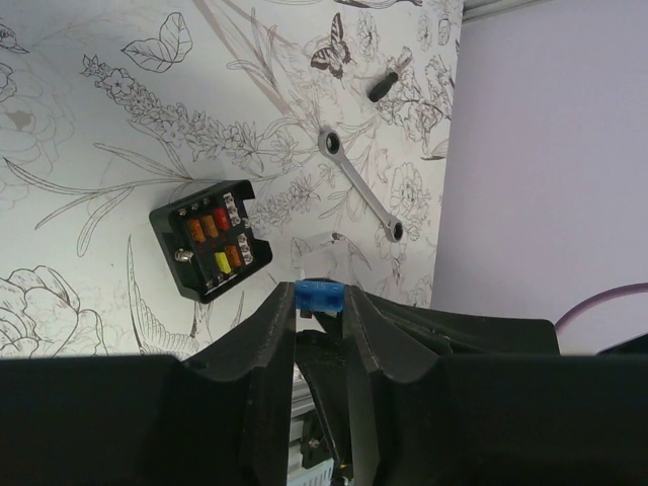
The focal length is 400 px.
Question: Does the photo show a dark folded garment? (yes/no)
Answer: no

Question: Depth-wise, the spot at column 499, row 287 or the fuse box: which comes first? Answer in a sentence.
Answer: Looking at the spot at column 499, row 287 and the fuse box, what sits nearer the lens is the fuse box.

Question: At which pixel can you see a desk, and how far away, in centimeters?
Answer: column 71, row 233, 28.4cm

